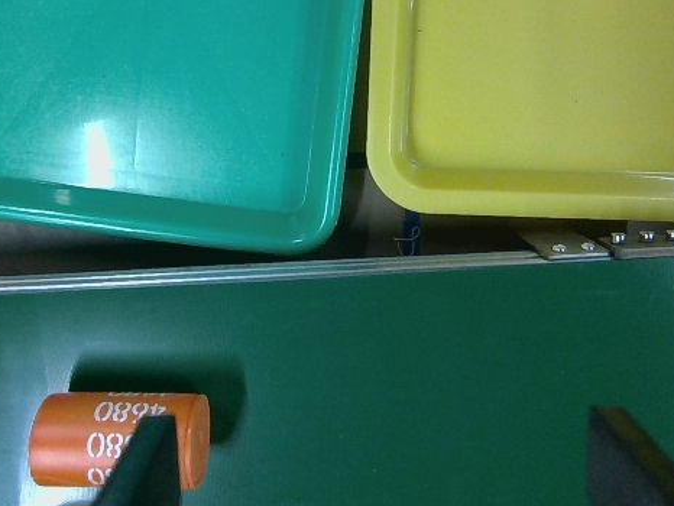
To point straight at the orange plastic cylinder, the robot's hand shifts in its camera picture down.
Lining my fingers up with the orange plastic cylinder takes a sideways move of 5.2 inches to the left.
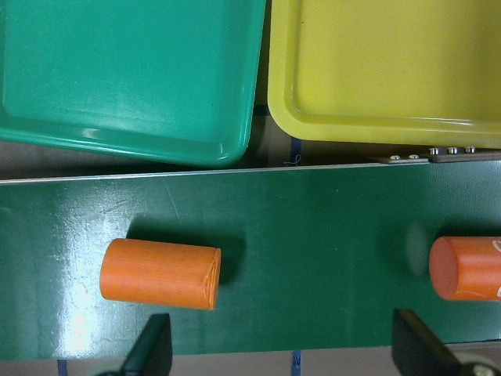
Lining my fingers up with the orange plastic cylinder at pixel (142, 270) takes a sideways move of 3.5 inches to the left.
